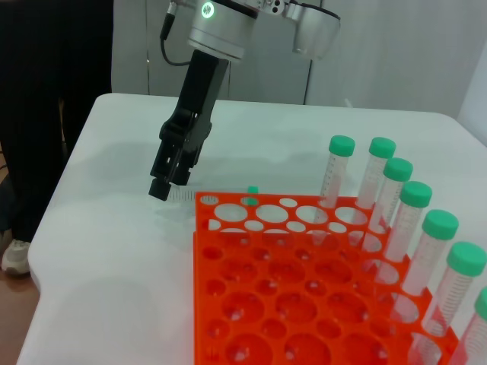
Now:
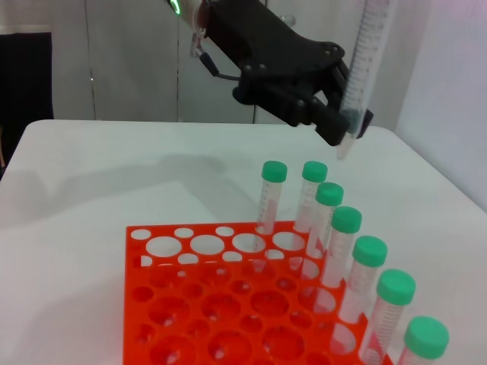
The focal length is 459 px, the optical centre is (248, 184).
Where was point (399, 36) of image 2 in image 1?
[466, 22]
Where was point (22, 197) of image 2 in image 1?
[95, 162]
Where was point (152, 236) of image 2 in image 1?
[220, 202]
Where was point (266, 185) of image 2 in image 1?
[332, 159]
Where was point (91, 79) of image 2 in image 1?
[147, 61]
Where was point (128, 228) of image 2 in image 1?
[197, 194]
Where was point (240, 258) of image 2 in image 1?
[303, 229]
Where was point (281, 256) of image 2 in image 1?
[344, 229]
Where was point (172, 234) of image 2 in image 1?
[238, 202]
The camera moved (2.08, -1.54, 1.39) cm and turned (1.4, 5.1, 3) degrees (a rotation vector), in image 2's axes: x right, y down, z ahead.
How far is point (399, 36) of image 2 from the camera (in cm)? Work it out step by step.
In image 1: (466, 22)
Lens distortion: small
With the camera's turn undone = (466, 22) rotated by (-1.4, -5.1, -3) degrees = (408, 30)
Disparity in x = 408 − 399 = 9 px, too small to triangulate
Estimated depth ≈ 82.9 cm
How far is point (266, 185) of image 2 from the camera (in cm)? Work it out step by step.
In image 1: (332, 159)
Lens distortion: small
With the camera's turn undone = (332, 159) rotated by (-1.4, -5.1, -3) degrees = (289, 167)
Disparity in x = 289 − 266 = 23 px
Pixels from centre = 289 − 248 = 41 px
Depth = (focal length × move right − pixels from centre × move ahead) ÷ disparity = (459 × 2.08 − 41 × 1.39) ÷ 23 = (954.72 − 56.99) ÷ 23 = 897.73 ÷ 23 = 39.0 cm
